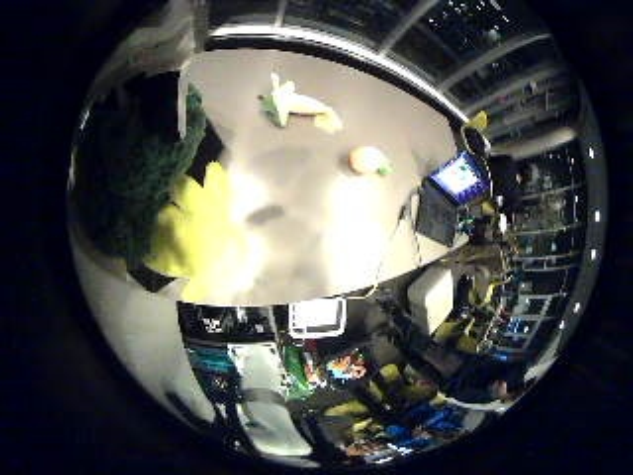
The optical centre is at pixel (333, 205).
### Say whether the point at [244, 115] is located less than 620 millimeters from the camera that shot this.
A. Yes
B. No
A. Yes

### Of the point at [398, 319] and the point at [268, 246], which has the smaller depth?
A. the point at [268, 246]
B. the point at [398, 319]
A. the point at [268, 246]

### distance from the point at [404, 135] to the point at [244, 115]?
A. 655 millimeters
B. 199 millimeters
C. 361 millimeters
A. 655 millimeters

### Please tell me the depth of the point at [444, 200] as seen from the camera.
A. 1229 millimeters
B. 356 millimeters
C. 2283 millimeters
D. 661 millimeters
D. 661 millimeters

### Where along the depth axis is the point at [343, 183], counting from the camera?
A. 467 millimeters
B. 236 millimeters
A. 467 millimeters

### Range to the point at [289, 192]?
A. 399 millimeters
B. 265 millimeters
A. 399 millimeters

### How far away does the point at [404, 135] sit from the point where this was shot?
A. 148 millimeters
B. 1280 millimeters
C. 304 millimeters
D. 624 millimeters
D. 624 millimeters

